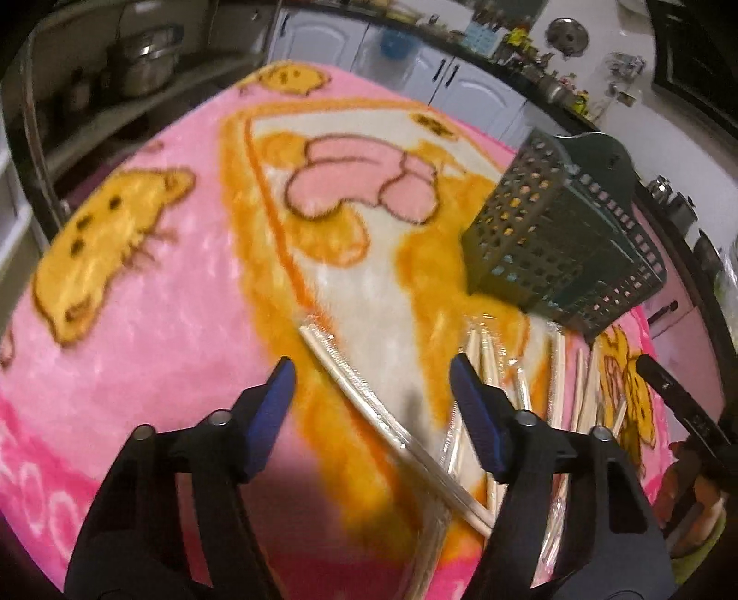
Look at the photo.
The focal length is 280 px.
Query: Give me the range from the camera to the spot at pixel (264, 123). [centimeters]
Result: about 25.0cm
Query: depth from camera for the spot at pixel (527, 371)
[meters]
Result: about 0.182m
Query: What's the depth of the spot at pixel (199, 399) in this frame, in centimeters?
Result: about 10.8cm
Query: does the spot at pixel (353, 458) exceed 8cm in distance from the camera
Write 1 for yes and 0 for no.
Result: 1
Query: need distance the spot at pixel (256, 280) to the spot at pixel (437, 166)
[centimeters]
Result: about 25.9cm
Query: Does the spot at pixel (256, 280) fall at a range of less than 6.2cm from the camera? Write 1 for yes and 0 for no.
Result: 0
